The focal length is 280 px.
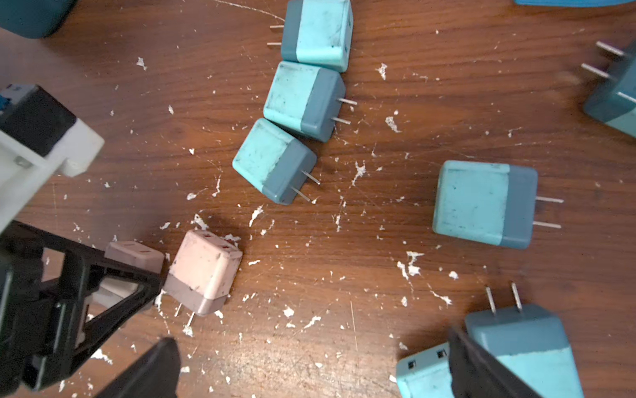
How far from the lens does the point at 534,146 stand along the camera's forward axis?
18.1cm

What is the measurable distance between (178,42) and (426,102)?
225mm

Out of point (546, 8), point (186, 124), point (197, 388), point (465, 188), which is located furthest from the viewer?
point (186, 124)

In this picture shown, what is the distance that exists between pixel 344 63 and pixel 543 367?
19.9cm

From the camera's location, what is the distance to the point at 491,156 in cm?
18.6

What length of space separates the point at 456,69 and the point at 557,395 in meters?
0.181

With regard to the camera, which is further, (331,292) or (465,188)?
(331,292)

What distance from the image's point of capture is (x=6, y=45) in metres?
0.314

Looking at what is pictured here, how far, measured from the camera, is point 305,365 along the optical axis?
0.201 m

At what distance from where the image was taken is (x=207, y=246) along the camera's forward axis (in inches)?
7.76

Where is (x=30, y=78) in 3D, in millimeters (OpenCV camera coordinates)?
(-329, -128, 298)

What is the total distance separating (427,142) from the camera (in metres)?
0.196

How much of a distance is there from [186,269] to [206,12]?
21.3cm

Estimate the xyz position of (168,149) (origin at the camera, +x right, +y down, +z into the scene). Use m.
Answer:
(-0.135, -0.042, 0.244)

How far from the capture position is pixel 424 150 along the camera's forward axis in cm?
19.6

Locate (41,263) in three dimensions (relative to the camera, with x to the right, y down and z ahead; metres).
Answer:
(-0.142, 0.030, 0.135)

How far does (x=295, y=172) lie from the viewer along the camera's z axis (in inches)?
7.39

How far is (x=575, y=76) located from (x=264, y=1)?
227mm

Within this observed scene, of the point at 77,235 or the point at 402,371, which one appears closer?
the point at 402,371

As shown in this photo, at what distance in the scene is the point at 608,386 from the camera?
0.163 metres

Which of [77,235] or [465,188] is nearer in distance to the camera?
[465,188]

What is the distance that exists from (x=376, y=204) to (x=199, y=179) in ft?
0.485

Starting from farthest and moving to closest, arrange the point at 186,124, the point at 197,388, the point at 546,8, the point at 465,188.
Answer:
1. the point at 186,124
2. the point at 197,388
3. the point at 546,8
4. the point at 465,188
